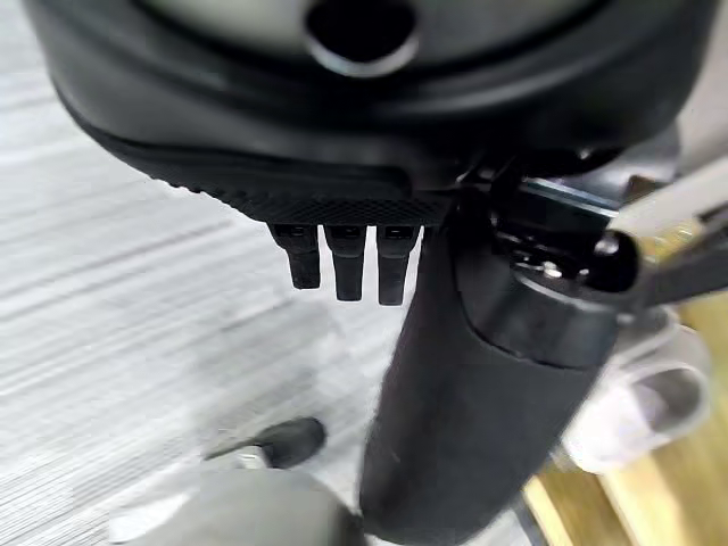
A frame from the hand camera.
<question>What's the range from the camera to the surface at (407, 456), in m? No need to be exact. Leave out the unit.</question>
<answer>0.09</answer>
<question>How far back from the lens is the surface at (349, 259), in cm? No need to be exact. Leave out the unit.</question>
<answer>14</answer>
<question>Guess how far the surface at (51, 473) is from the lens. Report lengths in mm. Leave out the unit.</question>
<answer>448</answer>
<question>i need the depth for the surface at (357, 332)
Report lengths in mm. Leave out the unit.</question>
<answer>588</answer>
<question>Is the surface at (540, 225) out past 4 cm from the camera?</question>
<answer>yes</answer>
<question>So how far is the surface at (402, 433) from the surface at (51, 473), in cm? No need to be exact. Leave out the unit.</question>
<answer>61</answer>
